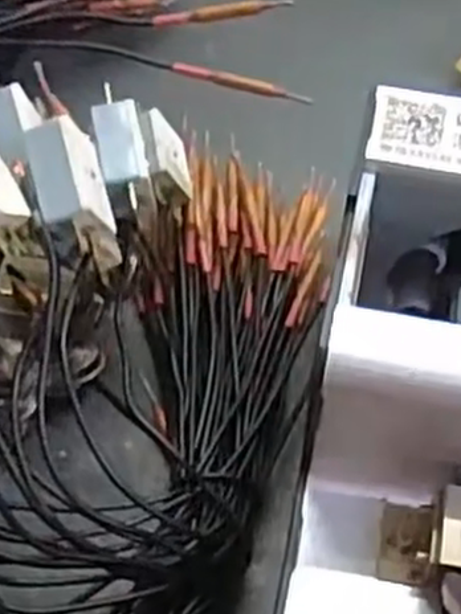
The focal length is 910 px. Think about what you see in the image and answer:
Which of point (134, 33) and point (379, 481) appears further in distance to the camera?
point (134, 33)

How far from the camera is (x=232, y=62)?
730 millimetres

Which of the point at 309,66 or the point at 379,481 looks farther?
the point at 309,66

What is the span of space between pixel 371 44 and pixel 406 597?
1.750ft

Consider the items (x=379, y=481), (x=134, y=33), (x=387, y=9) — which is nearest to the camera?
(x=379, y=481)

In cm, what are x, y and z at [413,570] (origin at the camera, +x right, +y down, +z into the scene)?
(5.9, 8.4, 28.8)

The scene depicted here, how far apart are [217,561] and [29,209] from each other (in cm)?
14.0

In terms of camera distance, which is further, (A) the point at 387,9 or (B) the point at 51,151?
(A) the point at 387,9

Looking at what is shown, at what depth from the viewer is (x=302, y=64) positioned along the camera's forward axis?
0.738m

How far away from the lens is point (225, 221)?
1.439 feet

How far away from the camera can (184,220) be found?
42.1cm

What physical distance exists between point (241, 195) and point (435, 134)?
15.5 cm

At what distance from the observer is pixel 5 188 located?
0.307m

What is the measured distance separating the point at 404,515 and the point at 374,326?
72mm

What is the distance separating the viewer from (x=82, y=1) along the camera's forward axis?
0.497 meters

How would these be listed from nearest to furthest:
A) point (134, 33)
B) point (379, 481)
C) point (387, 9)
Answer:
point (379, 481) < point (134, 33) < point (387, 9)

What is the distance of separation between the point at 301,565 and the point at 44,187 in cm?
15.2

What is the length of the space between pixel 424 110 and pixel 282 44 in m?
0.446

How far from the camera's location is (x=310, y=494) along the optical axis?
0.304 meters

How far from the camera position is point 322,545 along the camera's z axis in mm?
295

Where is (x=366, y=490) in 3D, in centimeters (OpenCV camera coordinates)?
(4.6, 6.1, 30.3)

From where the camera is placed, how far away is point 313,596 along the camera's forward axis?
286 mm

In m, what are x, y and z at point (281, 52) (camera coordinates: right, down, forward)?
(0.042, -0.206, 0.736)
